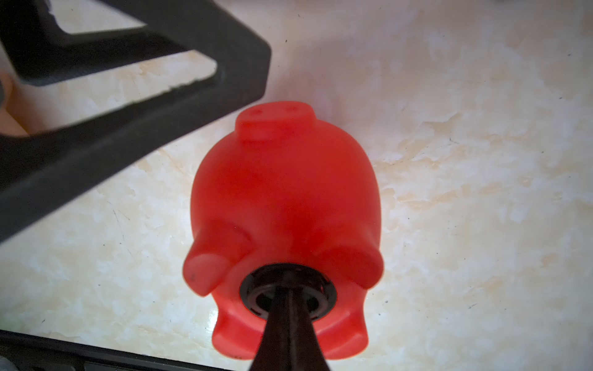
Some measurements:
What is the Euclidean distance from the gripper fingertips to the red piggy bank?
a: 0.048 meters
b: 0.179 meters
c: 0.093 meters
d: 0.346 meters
a
